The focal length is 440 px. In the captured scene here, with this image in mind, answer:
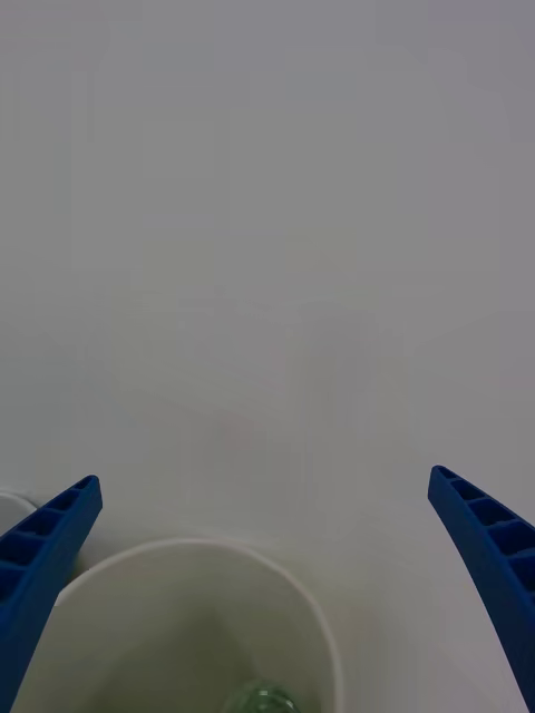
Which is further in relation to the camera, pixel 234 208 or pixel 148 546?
pixel 148 546

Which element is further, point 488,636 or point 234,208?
point 488,636

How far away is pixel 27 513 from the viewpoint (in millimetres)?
376

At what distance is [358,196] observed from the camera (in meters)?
0.29

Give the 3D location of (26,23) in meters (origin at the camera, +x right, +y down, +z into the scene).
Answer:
(-0.166, -0.236, 0.305)

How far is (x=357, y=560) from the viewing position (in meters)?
0.34

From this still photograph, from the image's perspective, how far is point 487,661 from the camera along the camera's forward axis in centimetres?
35.4

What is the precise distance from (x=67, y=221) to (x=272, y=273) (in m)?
0.15

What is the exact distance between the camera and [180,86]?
29.6cm

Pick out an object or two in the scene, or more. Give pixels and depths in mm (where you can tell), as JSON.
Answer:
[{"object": "light green bin", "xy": [177, 548], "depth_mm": 354}, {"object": "PET bottle", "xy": [258, 700]}]

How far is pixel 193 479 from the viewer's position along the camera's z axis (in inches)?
13.59

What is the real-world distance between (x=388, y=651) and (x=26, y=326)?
1.321 feet

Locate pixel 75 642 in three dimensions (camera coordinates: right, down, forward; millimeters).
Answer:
(-135, 204, 312)

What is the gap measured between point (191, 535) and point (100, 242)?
0.25 metres

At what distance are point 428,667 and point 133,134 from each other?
0.49 meters

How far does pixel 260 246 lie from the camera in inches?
11.92

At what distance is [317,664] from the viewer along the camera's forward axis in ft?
0.97

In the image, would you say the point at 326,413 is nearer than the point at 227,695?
Yes
